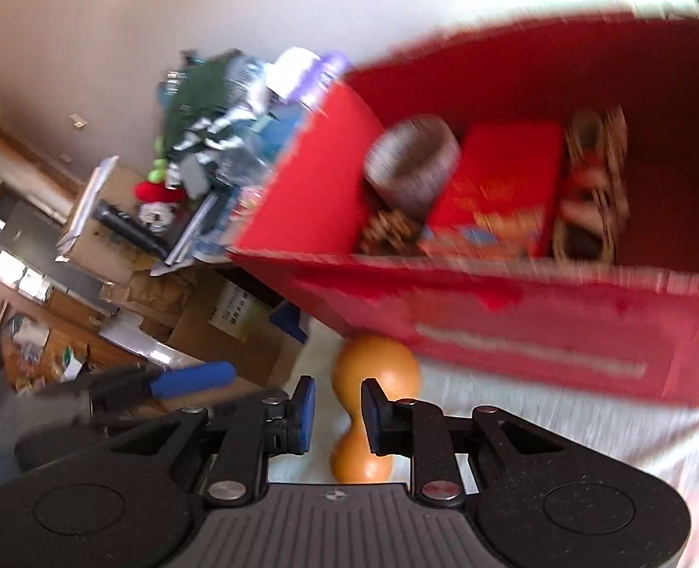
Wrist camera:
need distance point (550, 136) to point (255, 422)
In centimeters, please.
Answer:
Estimated: 26.1 cm.
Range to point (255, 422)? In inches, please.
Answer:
Its depth is about 3.1 in.
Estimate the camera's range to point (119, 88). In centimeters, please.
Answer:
I'd say 94.6 cm.
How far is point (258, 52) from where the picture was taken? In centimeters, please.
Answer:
Point (258, 52) sits about 72.8 cm away.
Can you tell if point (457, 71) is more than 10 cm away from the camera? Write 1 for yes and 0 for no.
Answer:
1
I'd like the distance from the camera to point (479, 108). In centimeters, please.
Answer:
It's roughly 25.2 cm from the lens.
